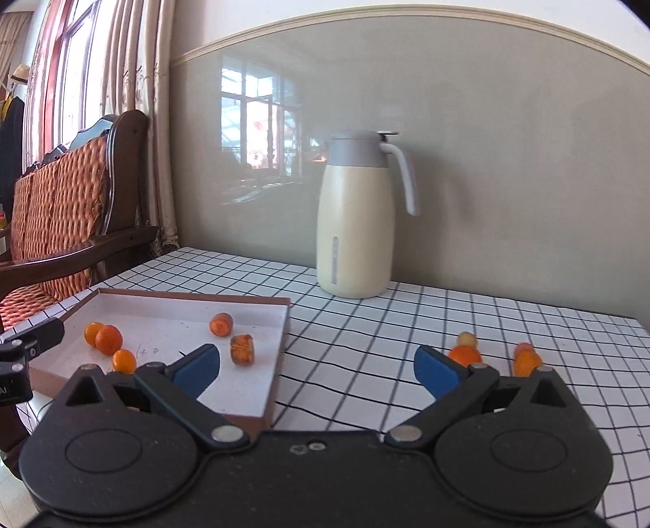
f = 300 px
The direct distance between the box seen at (x=180, y=314) and pixel (x=405, y=246) works out to 42 cm.
The box seen at (x=180, y=314) appears at a camera distance of 41 cm.
The distance from the camera to the darker chunk seen at (x=242, y=349) comes out to 33 cm.
Of the cream thermos jug seen at (x=354, y=219) and the wooden chair seen at (x=61, y=210), the lower depth value goes to the cream thermos jug.
The camera is separated from pixel (x=443, y=405) by 7 cm.
The distance from the camera to pixel (x=387, y=238) is 48 cm.
The distance separating the darker chunk seen at (x=242, y=349) and the cream thermos jug seen at (x=354, y=219) is roughly 25 cm.
